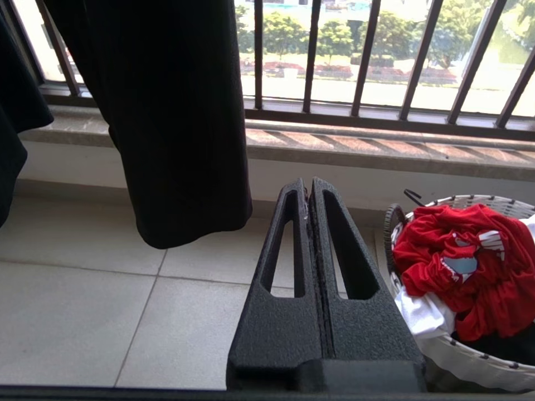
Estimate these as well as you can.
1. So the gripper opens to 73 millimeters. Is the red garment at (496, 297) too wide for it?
Yes
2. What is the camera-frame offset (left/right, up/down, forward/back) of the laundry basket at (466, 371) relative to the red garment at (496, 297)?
23 millimeters to the left, 124 millimeters down and 36 millimeters forward
